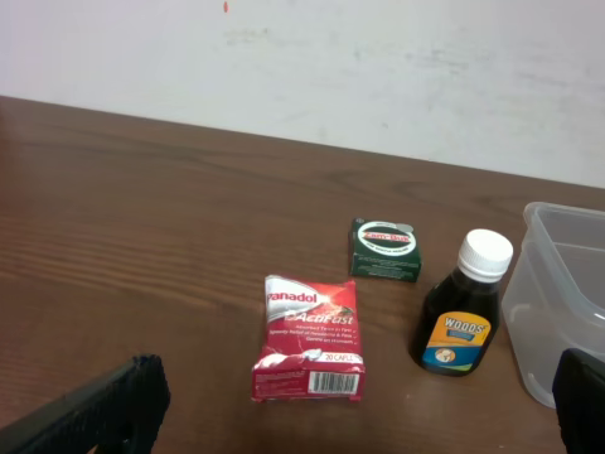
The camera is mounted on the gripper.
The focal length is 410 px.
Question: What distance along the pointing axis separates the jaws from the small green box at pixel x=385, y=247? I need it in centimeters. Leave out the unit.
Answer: 25.7

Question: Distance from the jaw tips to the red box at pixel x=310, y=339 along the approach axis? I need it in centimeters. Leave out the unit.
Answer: 13.1

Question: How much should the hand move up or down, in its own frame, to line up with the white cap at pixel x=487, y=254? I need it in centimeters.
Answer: down 4.7

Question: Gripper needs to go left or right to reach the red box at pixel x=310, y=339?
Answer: left

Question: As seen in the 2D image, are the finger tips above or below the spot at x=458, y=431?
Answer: above

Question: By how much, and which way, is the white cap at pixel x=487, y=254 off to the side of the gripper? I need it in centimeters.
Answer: right 8.0

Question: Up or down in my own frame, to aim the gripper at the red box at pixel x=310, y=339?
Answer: down

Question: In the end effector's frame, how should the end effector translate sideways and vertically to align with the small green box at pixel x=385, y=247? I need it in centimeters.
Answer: right 3.1, down 10.9

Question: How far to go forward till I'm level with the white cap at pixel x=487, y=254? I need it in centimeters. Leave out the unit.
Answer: 13.7

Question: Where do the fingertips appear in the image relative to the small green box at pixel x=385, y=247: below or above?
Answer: below

